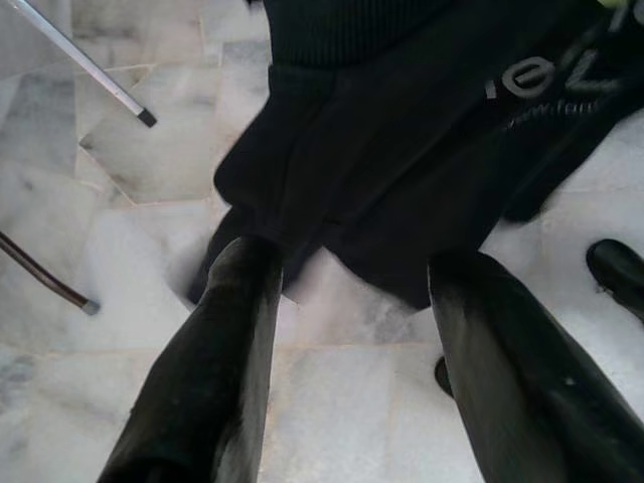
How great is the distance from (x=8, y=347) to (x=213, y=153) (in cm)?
56.9

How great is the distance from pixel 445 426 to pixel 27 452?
0.777 metres

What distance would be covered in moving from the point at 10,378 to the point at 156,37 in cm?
75.7

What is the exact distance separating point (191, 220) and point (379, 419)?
0.488 m

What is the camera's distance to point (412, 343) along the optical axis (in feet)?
2.163

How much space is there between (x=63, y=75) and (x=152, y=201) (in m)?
0.385

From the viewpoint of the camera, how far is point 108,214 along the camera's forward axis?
816 mm

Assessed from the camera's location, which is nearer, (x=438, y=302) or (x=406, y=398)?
(x=438, y=302)

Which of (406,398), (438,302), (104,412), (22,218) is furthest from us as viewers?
(22,218)

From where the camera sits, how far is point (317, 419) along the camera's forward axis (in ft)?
2.205

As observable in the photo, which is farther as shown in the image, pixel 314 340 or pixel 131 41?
pixel 131 41

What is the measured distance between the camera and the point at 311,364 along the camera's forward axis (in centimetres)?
69.0

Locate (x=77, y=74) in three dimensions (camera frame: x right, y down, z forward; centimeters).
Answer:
(-54.3, -36.6, 88.7)

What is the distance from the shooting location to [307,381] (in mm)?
687

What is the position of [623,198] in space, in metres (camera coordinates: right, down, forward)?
(0.467, -0.067, 0.634)

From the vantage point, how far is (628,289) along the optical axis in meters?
0.583

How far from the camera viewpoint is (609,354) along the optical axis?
59.8 centimetres

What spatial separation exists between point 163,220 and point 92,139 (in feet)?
0.847

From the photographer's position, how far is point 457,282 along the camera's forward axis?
8.5cm

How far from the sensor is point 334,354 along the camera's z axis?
2.250 feet

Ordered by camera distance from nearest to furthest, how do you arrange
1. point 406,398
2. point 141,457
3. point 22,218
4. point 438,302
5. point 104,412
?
point 141,457 → point 438,302 → point 406,398 → point 104,412 → point 22,218

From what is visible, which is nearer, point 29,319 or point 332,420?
point 332,420

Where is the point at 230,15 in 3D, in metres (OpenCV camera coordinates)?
(-0.196, -0.469, 0.840)
